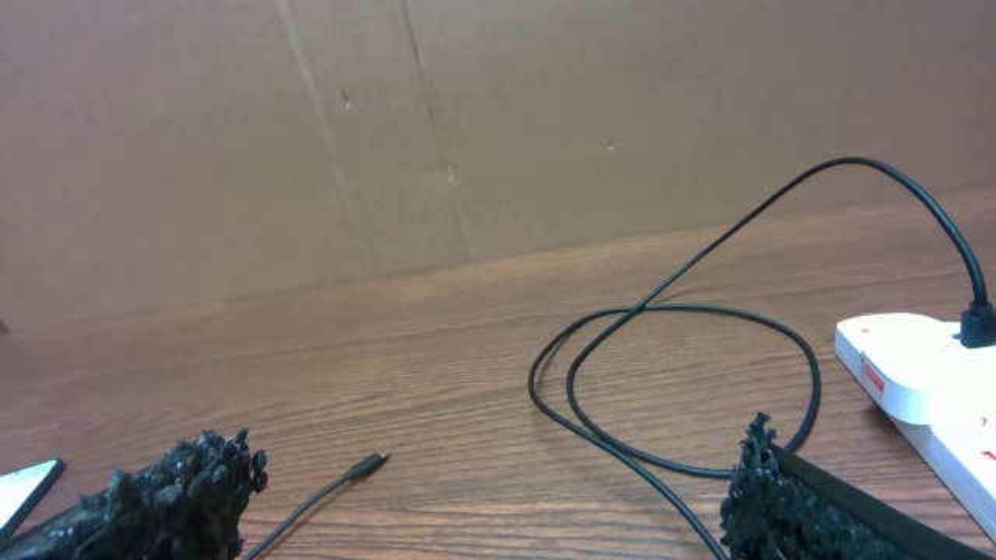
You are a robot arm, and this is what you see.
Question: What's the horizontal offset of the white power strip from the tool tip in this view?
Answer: 22.1 centimetres right

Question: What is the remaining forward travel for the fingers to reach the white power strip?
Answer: approximately 14.1 centimetres

